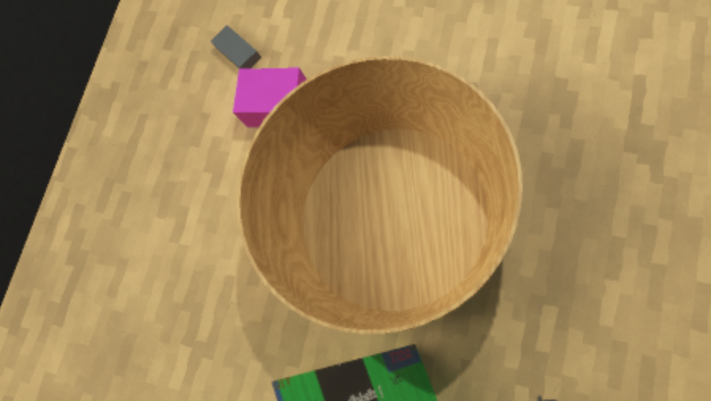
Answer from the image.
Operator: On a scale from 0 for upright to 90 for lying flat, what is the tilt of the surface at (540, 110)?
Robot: approximately 90°
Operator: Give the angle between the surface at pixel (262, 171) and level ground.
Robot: approximately 82°
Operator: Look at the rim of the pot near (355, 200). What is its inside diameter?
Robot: approximately 15.1 centimetres
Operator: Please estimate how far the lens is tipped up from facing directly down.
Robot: approximately 21°
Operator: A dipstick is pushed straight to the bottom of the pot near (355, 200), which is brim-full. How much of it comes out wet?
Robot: approximately 6.4 centimetres
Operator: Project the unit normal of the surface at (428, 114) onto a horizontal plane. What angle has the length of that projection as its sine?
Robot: approximately 72°
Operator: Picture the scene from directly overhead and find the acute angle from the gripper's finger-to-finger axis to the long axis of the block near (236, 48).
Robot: approximately 45°
